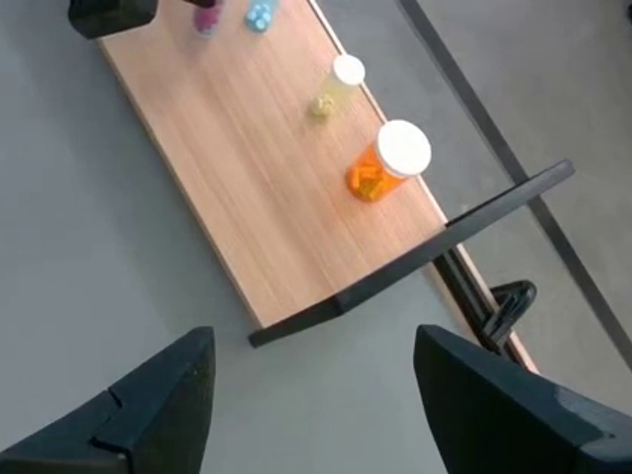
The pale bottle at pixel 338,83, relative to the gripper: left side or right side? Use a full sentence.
In this image, the pale bottle at pixel 338,83 sits on the gripper's right.
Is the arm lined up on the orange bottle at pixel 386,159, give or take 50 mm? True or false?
False
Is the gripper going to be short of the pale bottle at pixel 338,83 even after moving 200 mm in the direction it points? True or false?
True
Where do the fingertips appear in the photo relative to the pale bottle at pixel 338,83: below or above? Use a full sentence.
In the photo, the fingertips are below the pale bottle at pixel 338,83.
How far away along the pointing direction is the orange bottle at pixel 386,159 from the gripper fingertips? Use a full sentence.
The along-axis distance from the fingertips to the orange bottle at pixel 386,159 works out to 270 mm.
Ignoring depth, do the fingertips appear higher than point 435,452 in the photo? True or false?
True.
